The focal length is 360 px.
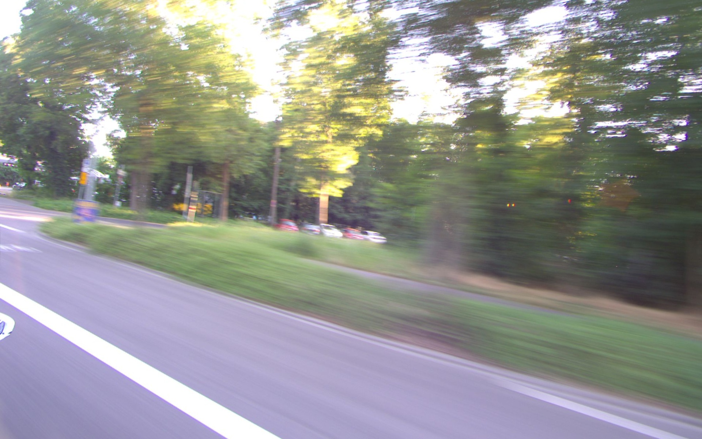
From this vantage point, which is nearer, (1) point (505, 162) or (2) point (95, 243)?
(2) point (95, 243)

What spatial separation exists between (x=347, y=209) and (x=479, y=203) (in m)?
33.3

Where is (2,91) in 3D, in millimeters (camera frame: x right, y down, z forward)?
(-29168, -11072, 30045)

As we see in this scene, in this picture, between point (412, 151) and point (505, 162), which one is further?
point (505, 162)

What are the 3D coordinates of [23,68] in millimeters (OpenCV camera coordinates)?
(-7162, -3375, 7854)

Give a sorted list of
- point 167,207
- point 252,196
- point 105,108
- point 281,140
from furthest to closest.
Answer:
point 252,196
point 167,207
point 281,140
point 105,108

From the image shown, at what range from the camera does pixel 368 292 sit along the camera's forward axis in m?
6.62

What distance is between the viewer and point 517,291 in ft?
38.2

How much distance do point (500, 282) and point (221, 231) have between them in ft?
41.2

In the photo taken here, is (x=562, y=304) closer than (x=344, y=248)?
Yes

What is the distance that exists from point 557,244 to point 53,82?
1573 centimetres

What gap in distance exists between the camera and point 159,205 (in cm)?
3794

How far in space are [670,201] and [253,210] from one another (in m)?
40.8

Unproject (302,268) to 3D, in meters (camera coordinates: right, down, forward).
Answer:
(-1.03, 0.78, 7.49)

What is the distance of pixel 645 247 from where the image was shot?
1139cm

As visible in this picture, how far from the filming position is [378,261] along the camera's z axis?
14442mm

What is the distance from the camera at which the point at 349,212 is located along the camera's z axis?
45.7 metres

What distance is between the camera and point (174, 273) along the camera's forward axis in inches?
310

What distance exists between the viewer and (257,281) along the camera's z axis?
6947mm

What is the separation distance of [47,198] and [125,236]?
3266 cm

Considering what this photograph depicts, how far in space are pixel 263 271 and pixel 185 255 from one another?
2.56m

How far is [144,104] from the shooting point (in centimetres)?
1034

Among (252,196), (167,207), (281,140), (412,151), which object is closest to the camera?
(412,151)
